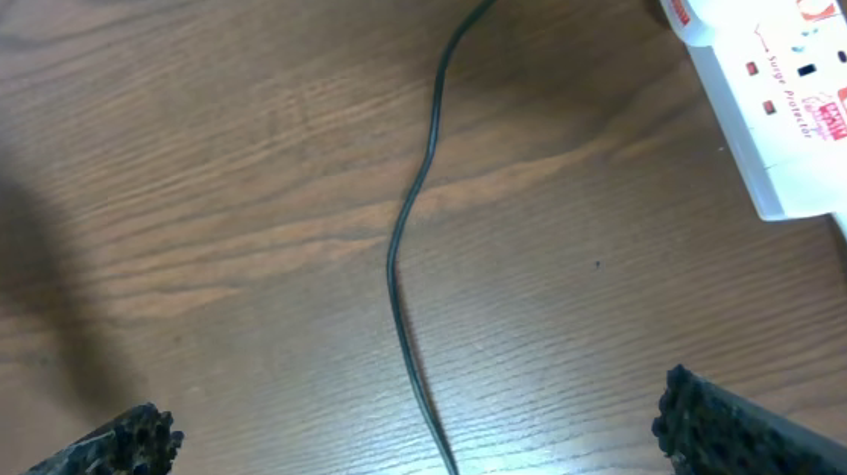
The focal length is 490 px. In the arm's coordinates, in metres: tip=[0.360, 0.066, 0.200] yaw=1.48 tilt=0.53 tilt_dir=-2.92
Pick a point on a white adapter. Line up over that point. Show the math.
White adapter: pixel (765, 32)
Spot straight below the gripper: (458, 336)
Error right in the picture ≈ 0.159 m
Error up in the picture ≈ 0.160 m
Picture right, in the arm's axes = (cos(yaw), sin(yaw)) = (cos(1.48), sin(1.48)) = (0.091, 0.996)
Picture up, in the arm's axes = (-sin(yaw), cos(yaw)) = (-0.996, 0.091)
Move = error right × picture right + error up × picture up = 0.159 × (0.091, 0.996) + 0.160 × (-0.996, 0.091) = (-0.145, 0.173) m
Target = tip + move = (0.360, 0.066) + (-0.145, 0.173) = (0.215, 0.239) m
Length of the move = √((-0.145)² + 0.173²) = 0.226 m
Already lined up (within 0.02 m)? 0.226 ≥ 0.02, so no
